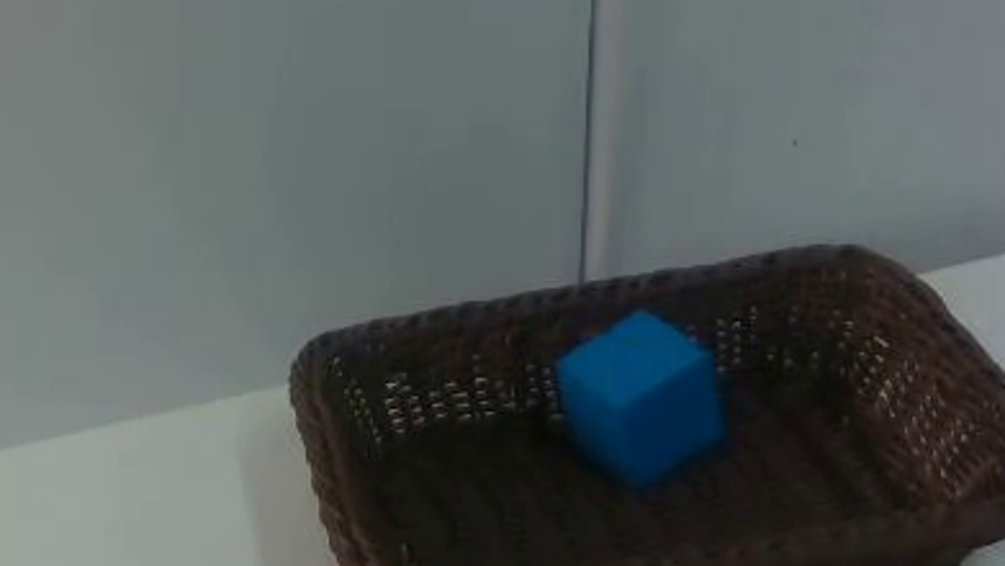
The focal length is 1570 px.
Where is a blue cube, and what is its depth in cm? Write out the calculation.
Position in the image: (638, 394)
Edges: (574, 440), (711, 354)
Apparent size = √((711 - 574)² + (440 - 354)²) = 162 px
True size ≈ 7.3 cm
Depth = focal length · true size / apparent size = 1570 · 7.3 / 162 = 70.7 cm
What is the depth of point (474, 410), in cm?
74.7
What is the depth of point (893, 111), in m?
0.81
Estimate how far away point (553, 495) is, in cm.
71.3
